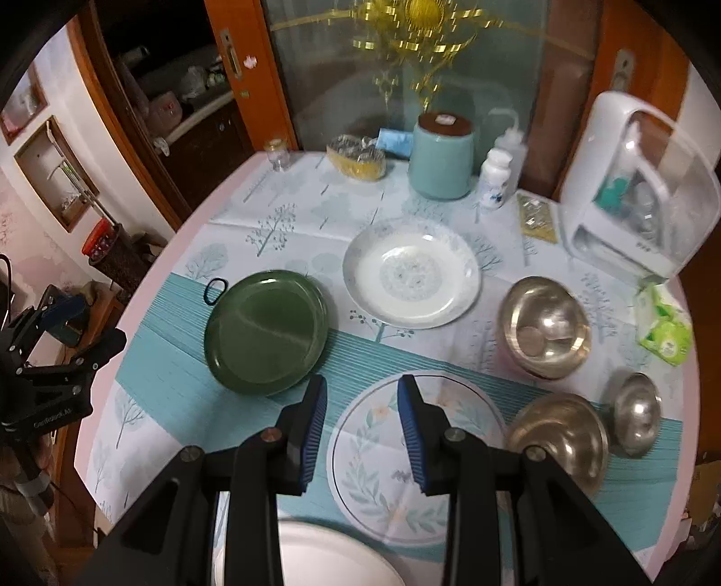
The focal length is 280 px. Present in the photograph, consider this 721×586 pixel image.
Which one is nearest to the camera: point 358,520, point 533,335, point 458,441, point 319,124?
point 458,441

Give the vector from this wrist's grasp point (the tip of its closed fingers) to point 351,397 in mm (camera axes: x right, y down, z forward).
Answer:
(-13, 60, 167)

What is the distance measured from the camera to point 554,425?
0.231 metres

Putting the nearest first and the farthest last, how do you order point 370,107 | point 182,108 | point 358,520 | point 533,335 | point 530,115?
point 358,520 < point 533,335 < point 530,115 < point 370,107 < point 182,108

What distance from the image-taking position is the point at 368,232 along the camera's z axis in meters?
0.375

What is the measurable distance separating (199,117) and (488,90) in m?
1.323

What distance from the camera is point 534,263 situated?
358mm

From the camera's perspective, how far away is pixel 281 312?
349mm

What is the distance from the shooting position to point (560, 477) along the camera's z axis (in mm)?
50

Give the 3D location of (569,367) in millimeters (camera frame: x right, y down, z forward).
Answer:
(223, 61, 228)

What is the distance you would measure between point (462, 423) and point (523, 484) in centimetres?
23.8

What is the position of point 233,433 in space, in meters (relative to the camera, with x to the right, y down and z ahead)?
(-0.154, 0.149, 0.282)

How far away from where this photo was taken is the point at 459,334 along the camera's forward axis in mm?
319

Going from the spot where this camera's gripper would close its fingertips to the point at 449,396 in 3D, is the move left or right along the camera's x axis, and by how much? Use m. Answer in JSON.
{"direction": "right", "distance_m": 0.096}

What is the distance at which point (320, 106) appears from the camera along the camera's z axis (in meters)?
0.474

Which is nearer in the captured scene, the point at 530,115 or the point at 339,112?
the point at 530,115

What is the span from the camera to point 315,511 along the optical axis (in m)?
0.236

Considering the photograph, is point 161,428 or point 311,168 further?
point 311,168

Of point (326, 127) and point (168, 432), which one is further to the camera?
point (326, 127)

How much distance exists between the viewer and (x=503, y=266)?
360mm

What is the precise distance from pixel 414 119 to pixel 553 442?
1.921ft

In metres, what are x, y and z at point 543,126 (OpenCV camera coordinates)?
(0.346, -0.349, 0.349)

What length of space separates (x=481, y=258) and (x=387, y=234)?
5.59 inches

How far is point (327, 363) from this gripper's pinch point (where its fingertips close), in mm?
194

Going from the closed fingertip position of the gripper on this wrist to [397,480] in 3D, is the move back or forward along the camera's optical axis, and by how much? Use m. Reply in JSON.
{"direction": "forward", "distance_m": 0.118}

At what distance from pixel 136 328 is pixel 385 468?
46.2 centimetres

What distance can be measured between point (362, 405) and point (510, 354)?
0.166 metres
